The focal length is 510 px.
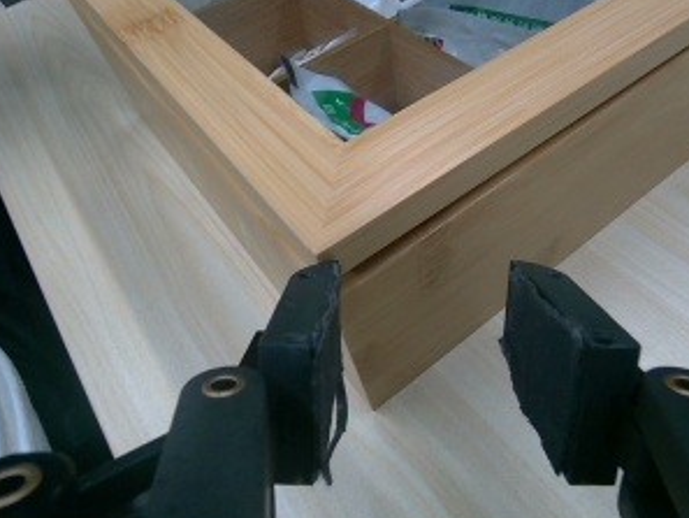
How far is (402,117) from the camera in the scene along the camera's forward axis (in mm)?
123

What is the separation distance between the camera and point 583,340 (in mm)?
69

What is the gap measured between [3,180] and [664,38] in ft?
1.038

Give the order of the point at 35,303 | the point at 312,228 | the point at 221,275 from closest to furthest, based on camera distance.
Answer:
1. the point at 312,228
2. the point at 221,275
3. the point at 35,303

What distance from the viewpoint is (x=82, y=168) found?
283 millimetres

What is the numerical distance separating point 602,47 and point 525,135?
0.120 ft

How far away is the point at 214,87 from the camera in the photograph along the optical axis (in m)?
0.142

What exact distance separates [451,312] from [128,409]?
4.93 inches

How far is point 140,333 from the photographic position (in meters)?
0.212

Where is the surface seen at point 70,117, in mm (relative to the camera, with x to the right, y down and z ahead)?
(-164, -85, 316)

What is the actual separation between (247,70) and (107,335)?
13.0cm

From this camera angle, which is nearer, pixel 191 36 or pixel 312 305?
pixel 312 305

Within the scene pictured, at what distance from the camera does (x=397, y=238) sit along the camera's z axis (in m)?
0.122

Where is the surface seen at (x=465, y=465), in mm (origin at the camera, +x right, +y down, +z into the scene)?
(39, 67, 159)

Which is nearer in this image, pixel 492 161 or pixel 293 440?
pixel 293 440

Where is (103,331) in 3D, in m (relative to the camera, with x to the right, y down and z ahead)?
(-0.100, 0.030, 0.217)

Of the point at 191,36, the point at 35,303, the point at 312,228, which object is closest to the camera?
the point at 312,228

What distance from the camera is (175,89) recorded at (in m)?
0.144

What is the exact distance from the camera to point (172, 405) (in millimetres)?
191

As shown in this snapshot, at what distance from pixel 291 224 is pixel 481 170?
0.047 metres

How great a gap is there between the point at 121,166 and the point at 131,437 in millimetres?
154

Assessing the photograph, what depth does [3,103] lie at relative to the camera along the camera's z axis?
337mm

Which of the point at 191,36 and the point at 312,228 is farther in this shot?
the point at 191,36
